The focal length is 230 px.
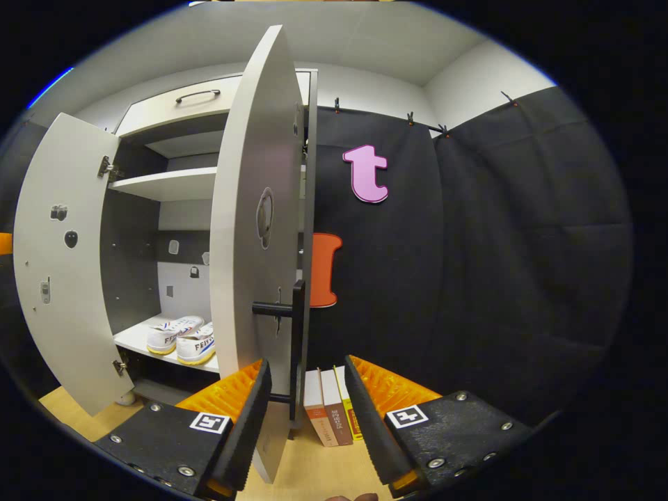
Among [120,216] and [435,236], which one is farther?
[435,236]

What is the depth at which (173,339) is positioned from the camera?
41.3 cm

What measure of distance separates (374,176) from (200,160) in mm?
621

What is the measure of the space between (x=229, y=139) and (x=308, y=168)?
0.781ft

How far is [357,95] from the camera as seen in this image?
47.11 inches

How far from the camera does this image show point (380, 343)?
815 millimetres

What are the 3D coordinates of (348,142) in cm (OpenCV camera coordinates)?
(7.1, -46.2, 75.2)

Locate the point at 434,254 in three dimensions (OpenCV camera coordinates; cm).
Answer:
(42.0, 1.6, 85.8)

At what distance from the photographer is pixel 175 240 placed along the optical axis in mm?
617

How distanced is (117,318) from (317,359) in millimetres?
715

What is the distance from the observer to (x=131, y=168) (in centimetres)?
40.2

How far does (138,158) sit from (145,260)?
1.285ft

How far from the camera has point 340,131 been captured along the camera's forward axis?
74.4 centimetres

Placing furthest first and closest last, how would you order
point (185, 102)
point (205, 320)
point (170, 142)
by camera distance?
point (205, 320)
point (170, 142)
point (185, 102)

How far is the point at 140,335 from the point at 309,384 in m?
0.497

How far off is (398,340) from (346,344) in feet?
0.757

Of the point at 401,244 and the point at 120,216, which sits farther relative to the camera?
the point at 401,244

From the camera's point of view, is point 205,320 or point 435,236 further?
point 435,236

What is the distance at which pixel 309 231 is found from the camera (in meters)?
0.342

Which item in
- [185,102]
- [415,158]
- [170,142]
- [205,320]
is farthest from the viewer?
[415,158]

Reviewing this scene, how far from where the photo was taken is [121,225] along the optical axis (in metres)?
0.405

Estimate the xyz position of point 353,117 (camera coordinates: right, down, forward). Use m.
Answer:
(0.105, -0.613, 0.761)

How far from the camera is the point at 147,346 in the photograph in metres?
0.348
